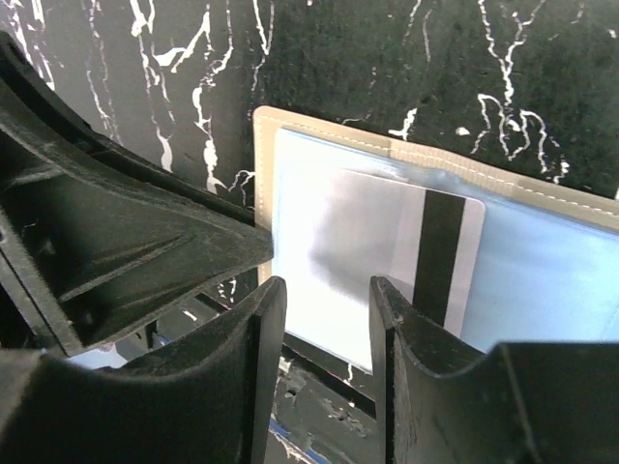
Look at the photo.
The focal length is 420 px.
Q1. What's the depth of the spot at pixel <159, 297> in this frame? A rough figure will do. Tell me briefly.
A1. 167mm from the camera.

Q2. Depth estimate for the spot at pixel <322, 54>, please. A rough figure will do. Answer in a sentence.
A2. The camera is 147mm from the spot at pixel <322, 54>.

Q3. Give an estimate of the distance between the spot at pixel <249, 137> and the spot at pixel <297, 267>. A rough figure will do. Answer in a sentence.
A3. I get 60mm.

